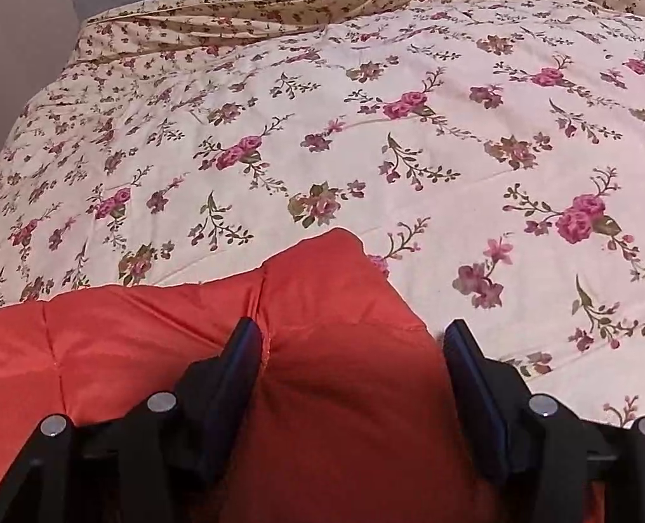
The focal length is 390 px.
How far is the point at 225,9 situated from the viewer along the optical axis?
64.8 centimetres

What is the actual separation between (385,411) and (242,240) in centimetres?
10.7

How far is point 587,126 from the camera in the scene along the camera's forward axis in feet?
0.54

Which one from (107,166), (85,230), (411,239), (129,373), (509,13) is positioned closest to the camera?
(129,373)

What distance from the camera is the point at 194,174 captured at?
0.22m

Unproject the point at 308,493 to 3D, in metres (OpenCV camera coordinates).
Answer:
(-0.005, 0.063, 0.092)

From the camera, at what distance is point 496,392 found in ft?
0.27

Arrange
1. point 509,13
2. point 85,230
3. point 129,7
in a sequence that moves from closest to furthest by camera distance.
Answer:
point 85,230 → point 509,13 → point 129,7

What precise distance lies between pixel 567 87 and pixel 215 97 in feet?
0.82

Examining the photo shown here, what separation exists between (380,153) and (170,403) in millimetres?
153

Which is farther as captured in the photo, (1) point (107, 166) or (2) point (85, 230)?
(1) point (107, 166)

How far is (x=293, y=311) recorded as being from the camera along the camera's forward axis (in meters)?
0.14

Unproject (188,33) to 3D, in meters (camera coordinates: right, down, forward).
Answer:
(-0.294, -0.475, 0.690)

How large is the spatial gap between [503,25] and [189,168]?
0.27 meters

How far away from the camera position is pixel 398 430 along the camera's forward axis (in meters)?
0.10

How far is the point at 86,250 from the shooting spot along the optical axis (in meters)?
0.21

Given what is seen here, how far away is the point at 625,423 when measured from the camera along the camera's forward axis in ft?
0.28

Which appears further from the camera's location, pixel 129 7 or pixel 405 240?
pixel 129 7

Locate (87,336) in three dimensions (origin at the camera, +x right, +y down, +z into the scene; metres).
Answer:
(-0.102, 0.034, 0.146)

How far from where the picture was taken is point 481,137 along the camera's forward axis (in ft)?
0.58

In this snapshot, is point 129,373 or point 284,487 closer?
point 284,487

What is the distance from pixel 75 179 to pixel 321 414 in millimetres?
277

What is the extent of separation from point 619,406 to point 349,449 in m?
0.09
